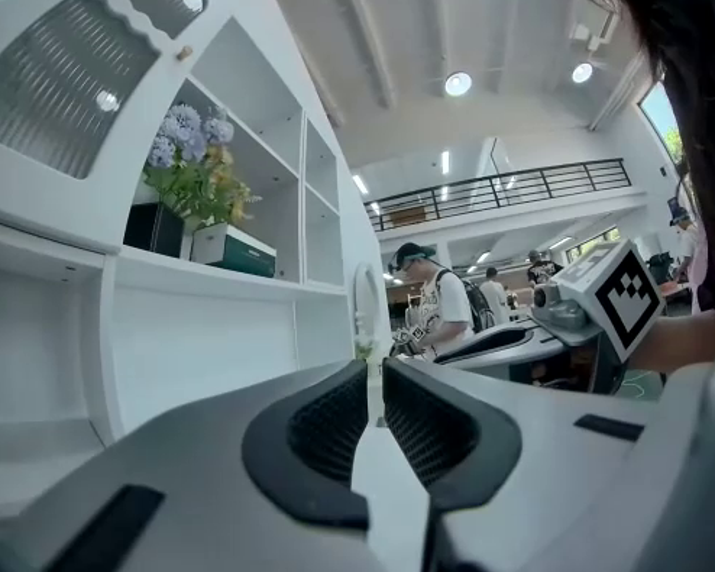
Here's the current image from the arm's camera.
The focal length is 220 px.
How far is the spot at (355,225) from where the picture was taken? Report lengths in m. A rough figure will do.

1.92 meters

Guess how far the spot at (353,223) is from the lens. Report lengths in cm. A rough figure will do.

187 centimeters

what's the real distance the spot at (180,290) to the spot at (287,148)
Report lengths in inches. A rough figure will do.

21 inches

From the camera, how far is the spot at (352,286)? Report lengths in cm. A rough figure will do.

162 centimeters

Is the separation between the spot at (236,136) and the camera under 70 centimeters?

yes

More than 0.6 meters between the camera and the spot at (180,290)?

no

